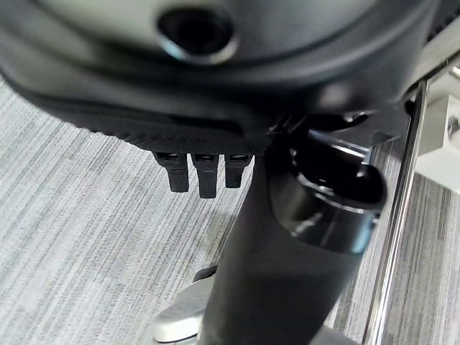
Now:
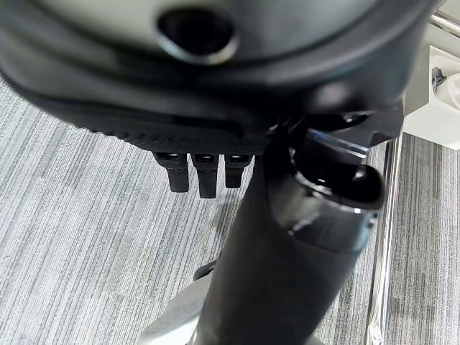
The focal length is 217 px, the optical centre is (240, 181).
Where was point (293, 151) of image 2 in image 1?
on the gripper
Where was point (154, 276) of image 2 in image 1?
[157, 270]
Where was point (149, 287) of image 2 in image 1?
[150, 281]
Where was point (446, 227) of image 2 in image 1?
[448, 270]
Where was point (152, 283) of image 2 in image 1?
[154, 277]
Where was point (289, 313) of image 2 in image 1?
on the gripper
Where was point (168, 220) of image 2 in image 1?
[179, 218]
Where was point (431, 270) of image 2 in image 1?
[429, 311]
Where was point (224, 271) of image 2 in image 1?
on the gripper
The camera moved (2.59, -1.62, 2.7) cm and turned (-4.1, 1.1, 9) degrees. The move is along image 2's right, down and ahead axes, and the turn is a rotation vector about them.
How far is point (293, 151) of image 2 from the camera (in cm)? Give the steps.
Same point in image 1: it moves with the camera, so can't triangulate
Depth by eye ~ 6.4 cm
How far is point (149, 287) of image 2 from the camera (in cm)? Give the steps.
Same point in image 1: (150, 281)
Lens distortion: small
With the camera's turn undone = (150, 281) rotated by (4.1, -1.1, -9) degrees = (163, 276)
Shift in x = 163 - 149 = 14 px
Pixels from centre = 163 - 240 = -77 px
Depth = (focal length * move right - pixels from centre * move ahead) / shift = (217 * 2.59 - (-77) * 2.7) / 14 = (562.03 - (-207.9)) / 14 = 769.93 / 14 = 55.0 cm
